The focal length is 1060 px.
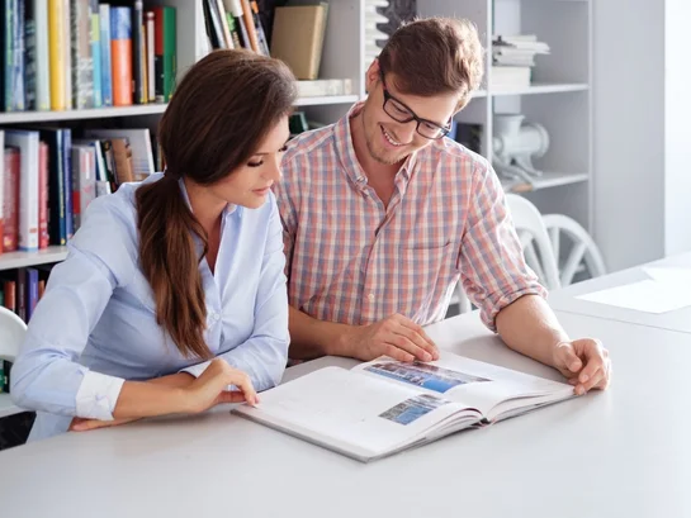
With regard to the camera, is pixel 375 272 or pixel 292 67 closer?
pixel 375 272

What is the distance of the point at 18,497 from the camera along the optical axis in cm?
123

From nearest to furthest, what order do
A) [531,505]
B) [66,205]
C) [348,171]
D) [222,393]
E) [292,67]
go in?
[531,505], [222,393], [348,171], [66,205], [292,67]

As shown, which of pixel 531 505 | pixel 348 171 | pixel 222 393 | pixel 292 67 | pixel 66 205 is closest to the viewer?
pixel 531 505

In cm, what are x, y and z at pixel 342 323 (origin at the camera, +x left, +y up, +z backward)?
(0, -13, -205)

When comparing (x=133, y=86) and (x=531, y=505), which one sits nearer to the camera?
(x=531, y=505)

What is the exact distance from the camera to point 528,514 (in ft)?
3.92

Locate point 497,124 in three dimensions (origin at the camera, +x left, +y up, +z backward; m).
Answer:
(-0.53, 0.47, -3.65)

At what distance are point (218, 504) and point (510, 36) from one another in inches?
108

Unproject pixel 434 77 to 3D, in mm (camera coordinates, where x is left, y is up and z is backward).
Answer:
(-153, 312, -1812)

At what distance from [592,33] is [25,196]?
2245 millimetres

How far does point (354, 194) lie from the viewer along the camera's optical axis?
6.74ft

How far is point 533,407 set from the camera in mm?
1550

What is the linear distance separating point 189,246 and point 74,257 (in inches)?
6.8

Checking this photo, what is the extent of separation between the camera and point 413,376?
1634 millimetres

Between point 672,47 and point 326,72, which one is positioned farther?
point 672,47

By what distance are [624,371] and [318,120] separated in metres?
1.59

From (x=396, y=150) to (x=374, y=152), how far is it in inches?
2.5

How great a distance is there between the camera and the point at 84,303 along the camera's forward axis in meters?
1.48

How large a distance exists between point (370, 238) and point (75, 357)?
0.74 meters

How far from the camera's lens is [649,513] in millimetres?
1199

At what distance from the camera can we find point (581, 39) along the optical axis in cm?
384

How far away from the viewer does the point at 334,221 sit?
206 cm
